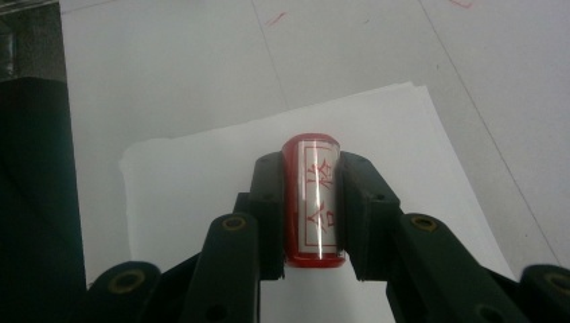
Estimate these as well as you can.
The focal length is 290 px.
Q: Give me the depth of the point at (421,211). [m] Round it. Digits only.
A: 0.13
Q: Give me the depth of the point at (178,257). [m] Round it. Digits only.
A: 0.13
Q: Give me the depth of the point at (98,246). [m] Round it. Digits only.
A: 0.13
Q: Give me the depth of the point at (145,125). [m] Round it. Digits only.
A: 0.14
Q: Give me the depth of the point at (332,102). [m] Round it. Digits only.
A: 0.15
Q: Give me the depth of the point at (219,111). [m] Round it. Digits only.
A: 0.15
Q: Give the depth of the point at (229,209) relative to the camera. [m] Round it. Digits only.
A: 0.13
Q: Could you work out the distance between the point at (332,102) and the point at (145,125) in m? Round it. Digits only.
A: 0.09
